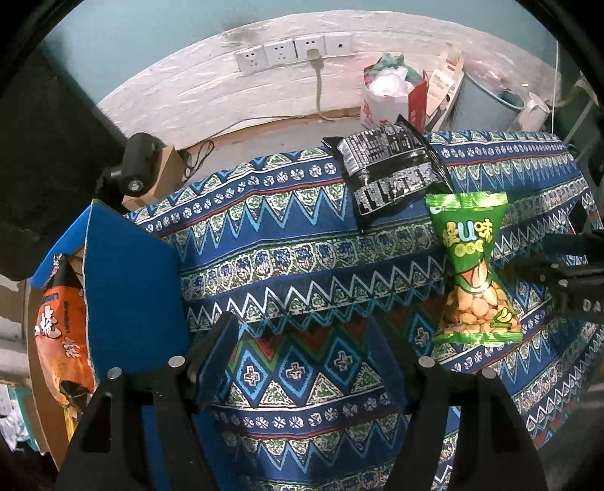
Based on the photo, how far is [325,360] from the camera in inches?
6.31

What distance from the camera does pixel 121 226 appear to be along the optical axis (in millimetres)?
145

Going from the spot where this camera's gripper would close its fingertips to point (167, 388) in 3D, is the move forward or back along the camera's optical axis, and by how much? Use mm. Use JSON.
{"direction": "back", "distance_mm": 73}

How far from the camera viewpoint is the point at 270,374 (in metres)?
0.16

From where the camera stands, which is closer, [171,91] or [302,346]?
[302,346]

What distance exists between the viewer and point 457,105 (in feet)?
1.72

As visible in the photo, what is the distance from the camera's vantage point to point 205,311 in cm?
19.3

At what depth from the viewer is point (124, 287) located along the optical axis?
0.421ft

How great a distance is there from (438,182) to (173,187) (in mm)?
805

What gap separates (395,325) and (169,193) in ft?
2.59

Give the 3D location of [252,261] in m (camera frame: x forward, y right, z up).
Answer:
(0.186, -0.039, -0.005)

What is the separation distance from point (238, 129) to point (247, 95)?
15.5 cm

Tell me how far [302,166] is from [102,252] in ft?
0.60

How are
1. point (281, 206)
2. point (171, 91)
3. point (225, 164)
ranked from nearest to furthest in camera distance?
1. point (281, 206)
2. point (171, 91)
3. point (225, 164)

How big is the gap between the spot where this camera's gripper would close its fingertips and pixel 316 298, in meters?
0.05

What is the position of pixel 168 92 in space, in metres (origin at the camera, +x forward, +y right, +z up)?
(0.510, -0.420, 0.515)

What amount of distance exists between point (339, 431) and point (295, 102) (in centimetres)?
83.4

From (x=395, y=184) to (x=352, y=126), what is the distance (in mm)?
665

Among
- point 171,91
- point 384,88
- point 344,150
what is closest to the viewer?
point 344,150

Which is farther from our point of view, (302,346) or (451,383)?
(302,346)

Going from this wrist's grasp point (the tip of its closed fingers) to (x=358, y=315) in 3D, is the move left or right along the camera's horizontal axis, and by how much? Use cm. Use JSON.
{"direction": "right", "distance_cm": 4.6}

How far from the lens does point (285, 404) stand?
0.486 ft

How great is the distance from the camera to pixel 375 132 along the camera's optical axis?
0.17 m

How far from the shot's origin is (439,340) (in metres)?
0.16

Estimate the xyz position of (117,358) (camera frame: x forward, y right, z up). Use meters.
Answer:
(0.096, -0.109, -0.062)

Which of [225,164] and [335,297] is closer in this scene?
[335,297]

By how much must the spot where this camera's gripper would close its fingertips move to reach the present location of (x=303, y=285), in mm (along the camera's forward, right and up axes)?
(49, 2, 11)
